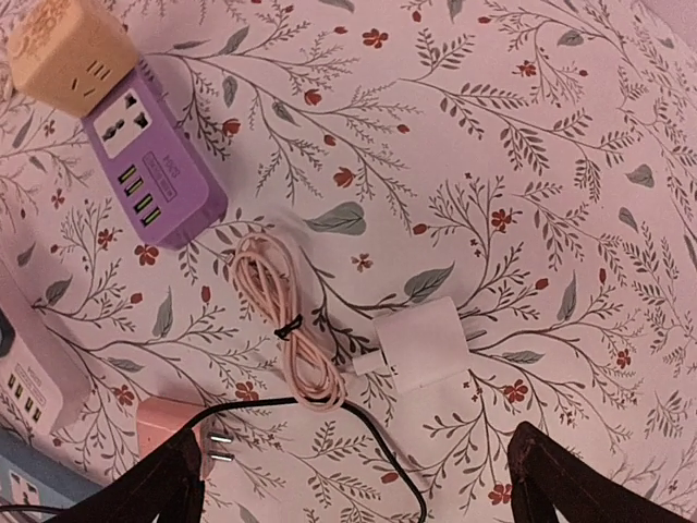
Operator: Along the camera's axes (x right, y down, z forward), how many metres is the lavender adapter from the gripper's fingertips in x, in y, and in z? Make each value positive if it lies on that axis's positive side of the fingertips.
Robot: (-0.096, -0.086, 0.085)
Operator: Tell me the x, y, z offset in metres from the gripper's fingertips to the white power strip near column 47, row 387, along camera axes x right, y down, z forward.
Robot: (-0.193, 0.028, 0.078)
